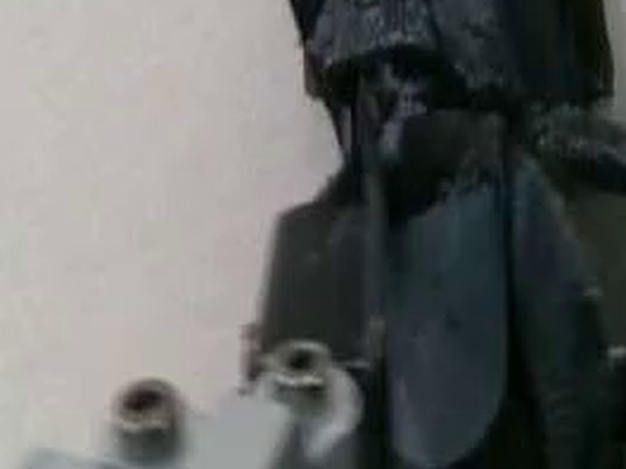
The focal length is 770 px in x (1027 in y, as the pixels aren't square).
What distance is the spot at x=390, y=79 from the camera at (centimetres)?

about 11.4 centimetres

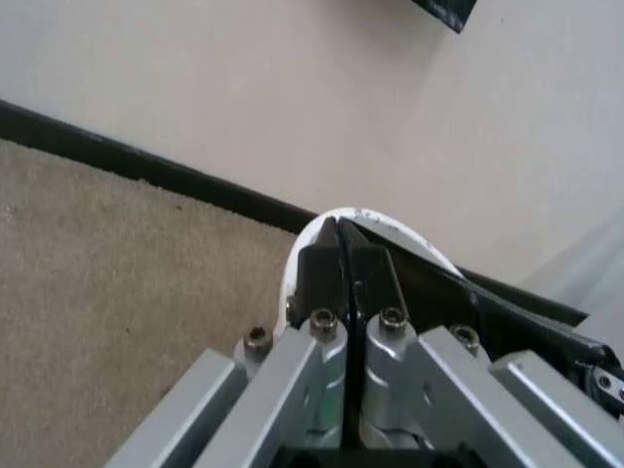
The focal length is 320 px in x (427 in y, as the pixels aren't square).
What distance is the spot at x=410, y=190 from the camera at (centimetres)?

about 69.1 centimetres

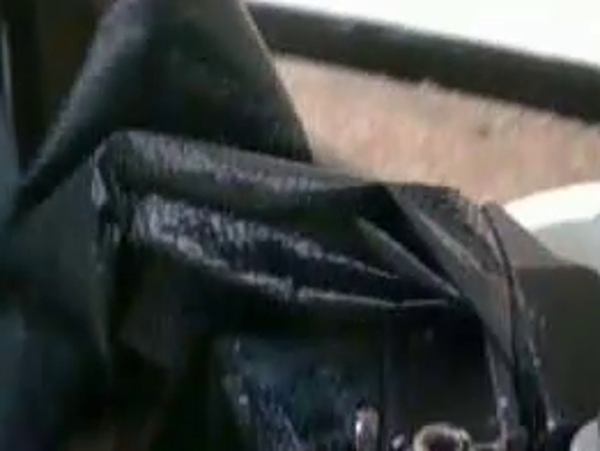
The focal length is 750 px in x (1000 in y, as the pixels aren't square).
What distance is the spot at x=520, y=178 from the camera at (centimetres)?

about 63.2 centimetres

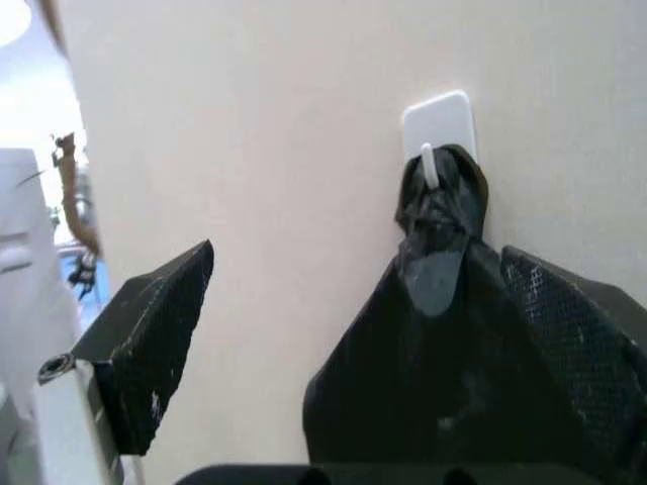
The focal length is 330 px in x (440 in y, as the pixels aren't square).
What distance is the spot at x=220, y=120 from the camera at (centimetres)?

about 35.3 centimetres

